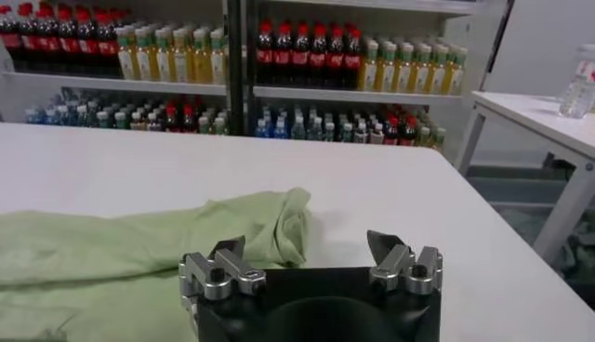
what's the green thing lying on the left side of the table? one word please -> cloth
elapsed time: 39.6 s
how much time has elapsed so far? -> 39.6 seconds have elapsed.
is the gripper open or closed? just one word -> open
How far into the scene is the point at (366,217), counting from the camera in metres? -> 0.404 meters
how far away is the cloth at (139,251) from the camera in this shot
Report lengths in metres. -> 0.323 meters
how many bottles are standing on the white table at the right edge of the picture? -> there's one bottle on it.
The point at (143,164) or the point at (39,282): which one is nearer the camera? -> The point at (39,282)
